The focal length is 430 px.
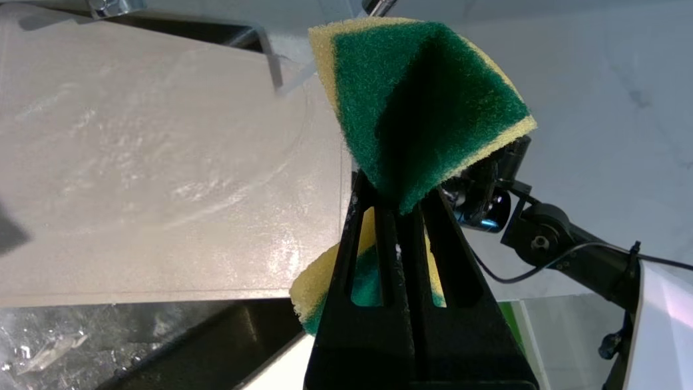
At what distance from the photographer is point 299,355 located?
45.4cm

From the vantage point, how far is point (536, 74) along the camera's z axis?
0.53 m

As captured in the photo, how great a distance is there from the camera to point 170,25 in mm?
471

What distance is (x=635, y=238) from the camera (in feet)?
1.69

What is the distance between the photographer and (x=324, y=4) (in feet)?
2.19

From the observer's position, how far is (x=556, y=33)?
511 millimetres

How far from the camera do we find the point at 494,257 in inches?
25.91
